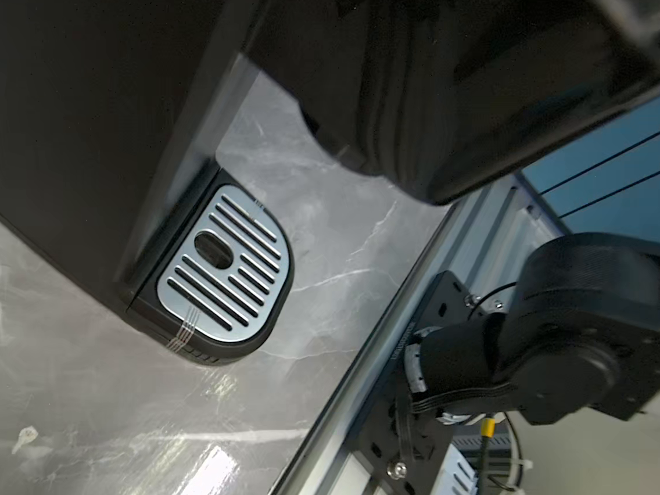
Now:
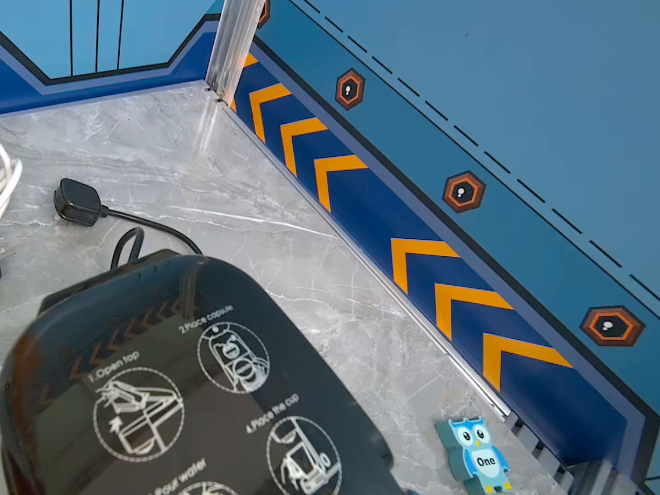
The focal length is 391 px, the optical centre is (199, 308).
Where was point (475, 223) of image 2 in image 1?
out of view
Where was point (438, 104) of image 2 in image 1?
out of view
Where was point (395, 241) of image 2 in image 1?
out of view
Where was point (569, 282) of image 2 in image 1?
out of view
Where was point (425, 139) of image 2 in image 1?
out of view
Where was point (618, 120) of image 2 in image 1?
out of view
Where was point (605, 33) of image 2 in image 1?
out of view
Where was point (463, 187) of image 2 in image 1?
out of view
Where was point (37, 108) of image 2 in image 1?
out of view
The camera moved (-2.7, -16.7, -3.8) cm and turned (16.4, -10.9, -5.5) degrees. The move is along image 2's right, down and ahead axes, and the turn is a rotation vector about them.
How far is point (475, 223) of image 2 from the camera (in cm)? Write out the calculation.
Match in image 1: out of view, so can't triangulate
Estimated depth: about 47.8 cm
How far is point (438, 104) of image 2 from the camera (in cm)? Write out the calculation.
Match in image 1: out of view, so can't triangulate
Estimated depth: about 46.3 cm
